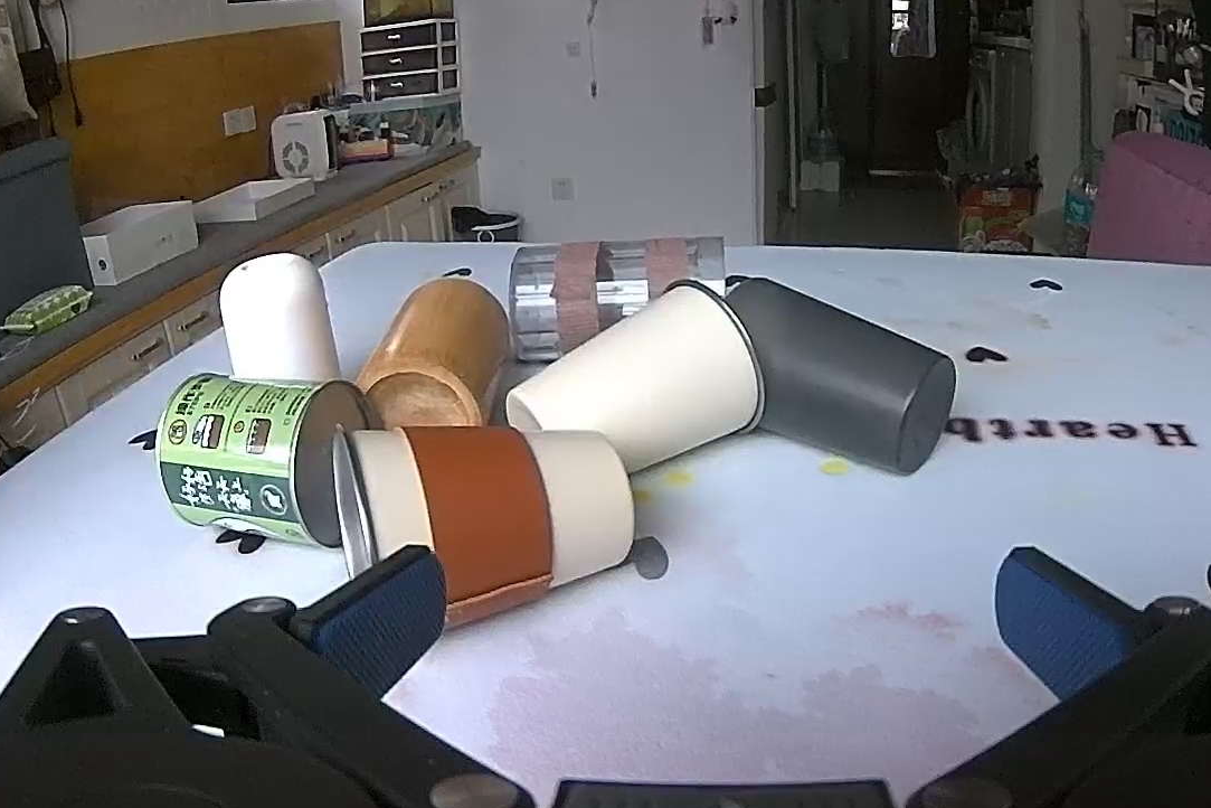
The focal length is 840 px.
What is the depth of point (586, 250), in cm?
50.0
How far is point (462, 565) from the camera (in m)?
0.264
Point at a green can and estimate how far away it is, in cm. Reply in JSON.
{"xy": [248, 456], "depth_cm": 30.4}
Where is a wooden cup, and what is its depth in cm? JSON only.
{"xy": [433, 355], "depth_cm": 37.7}
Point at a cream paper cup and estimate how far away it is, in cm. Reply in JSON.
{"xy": [640, 377], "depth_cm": 37.6}
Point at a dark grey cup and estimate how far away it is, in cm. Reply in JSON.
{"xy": [852, 388], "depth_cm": 37.9}
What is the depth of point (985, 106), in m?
3.798
